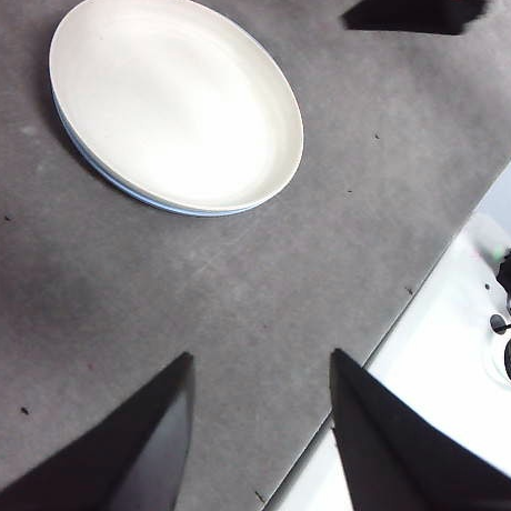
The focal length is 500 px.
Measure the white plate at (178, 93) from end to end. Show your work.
Actual span ~ 20.3 cm
Edges: (58, 26), (289, 180)
Apparent span = sqrt((289 - 58)**2 + (180 - 26)**2) = 278 px
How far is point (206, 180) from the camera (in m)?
0.400
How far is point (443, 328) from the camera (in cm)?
45.6
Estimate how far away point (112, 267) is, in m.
0.348
